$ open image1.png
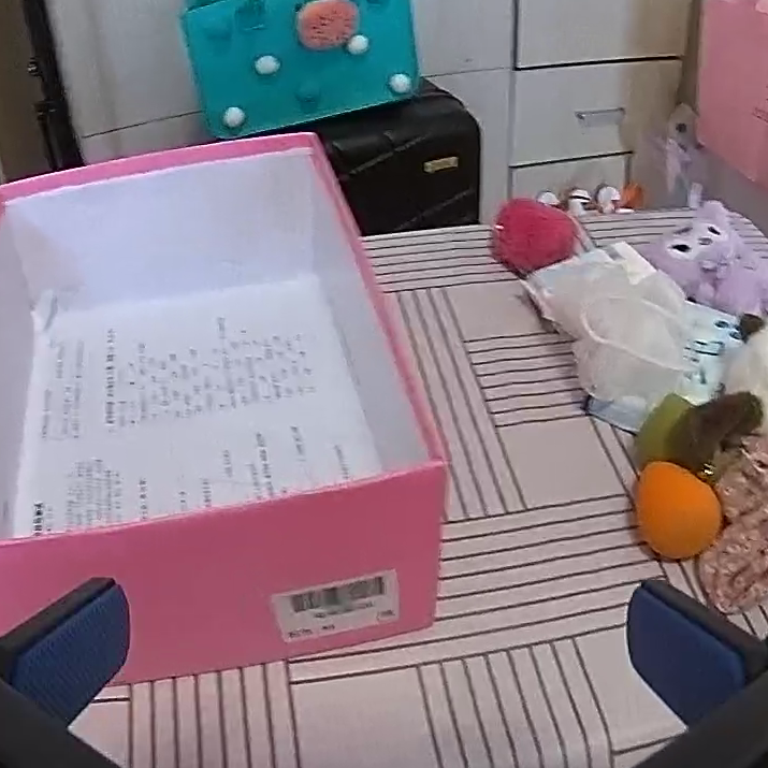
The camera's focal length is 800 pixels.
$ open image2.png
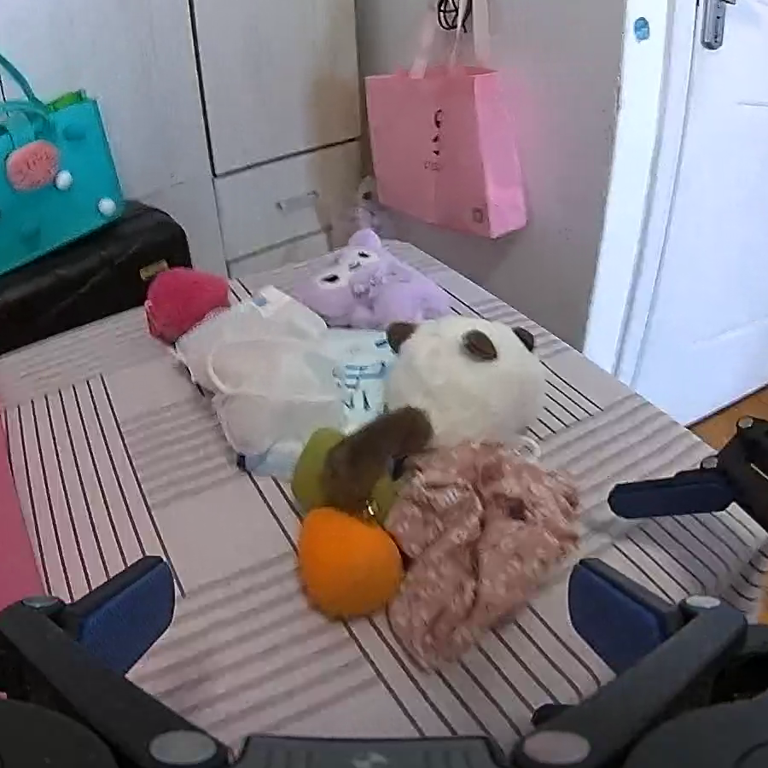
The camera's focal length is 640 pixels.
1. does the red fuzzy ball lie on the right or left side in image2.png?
left
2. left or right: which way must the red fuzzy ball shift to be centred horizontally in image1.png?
left
